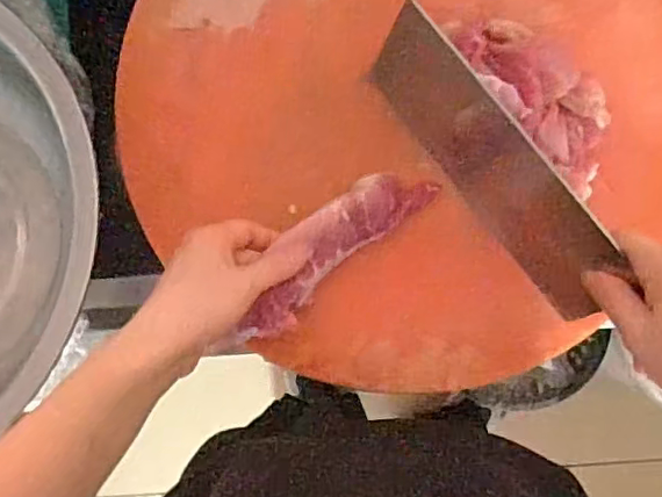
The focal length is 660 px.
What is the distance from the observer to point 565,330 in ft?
1.52

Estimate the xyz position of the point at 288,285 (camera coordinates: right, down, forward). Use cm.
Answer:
(-2.8, 2.4, 44.0)

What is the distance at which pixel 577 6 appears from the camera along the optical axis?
1.615 ft

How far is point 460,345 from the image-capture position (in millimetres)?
475

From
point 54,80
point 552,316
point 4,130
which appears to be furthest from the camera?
point 4,130

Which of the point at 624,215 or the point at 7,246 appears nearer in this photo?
the point at 624,215

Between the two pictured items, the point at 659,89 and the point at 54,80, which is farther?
the point at 659,89

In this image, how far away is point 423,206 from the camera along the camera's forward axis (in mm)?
478

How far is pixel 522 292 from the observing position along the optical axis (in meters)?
0.47

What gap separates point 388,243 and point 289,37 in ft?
0.57

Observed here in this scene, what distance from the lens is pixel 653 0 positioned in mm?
486

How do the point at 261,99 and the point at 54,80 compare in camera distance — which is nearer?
the point at 54,80

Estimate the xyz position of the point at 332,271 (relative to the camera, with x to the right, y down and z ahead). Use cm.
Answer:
(0.1, 1.6, 46.9)

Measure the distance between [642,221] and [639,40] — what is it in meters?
0.13

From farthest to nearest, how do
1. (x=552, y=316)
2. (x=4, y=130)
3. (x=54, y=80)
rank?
(x=4, y=130), (x=552, y=316), (x=54, y=80)

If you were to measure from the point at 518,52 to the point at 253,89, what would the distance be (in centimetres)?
19.3

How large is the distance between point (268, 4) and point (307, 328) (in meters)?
0.25

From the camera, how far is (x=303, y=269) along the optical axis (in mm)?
448

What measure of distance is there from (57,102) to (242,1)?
16.2 centimetres

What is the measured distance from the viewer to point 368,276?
476mm

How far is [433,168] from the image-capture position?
1.576 ft

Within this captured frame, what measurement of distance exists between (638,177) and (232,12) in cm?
32.1

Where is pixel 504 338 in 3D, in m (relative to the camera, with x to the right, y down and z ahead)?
(0.124, 0.064, 0.471)
